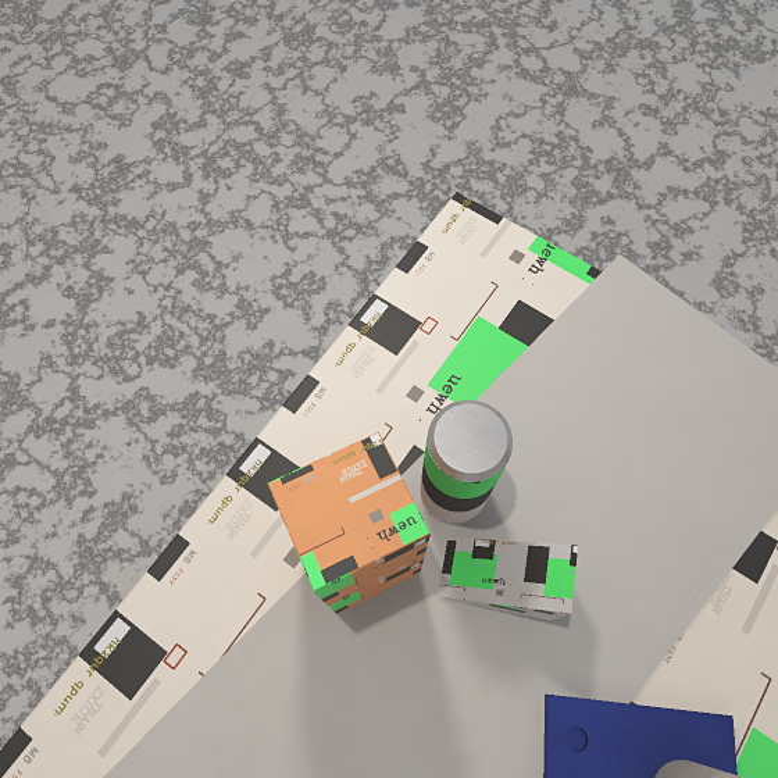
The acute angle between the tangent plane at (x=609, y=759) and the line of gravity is 90 degrees.
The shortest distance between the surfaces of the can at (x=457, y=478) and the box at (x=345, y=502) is 1.0 inches.
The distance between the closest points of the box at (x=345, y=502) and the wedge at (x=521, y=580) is 0.6 inches.
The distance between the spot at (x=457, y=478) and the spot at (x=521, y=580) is 4.4 inches.
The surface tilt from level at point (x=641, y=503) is 0 degrees.
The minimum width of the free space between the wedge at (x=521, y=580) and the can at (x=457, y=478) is 0.4 inches.
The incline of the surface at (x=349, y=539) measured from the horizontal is 0 degrees.
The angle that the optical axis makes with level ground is 68 degrees.
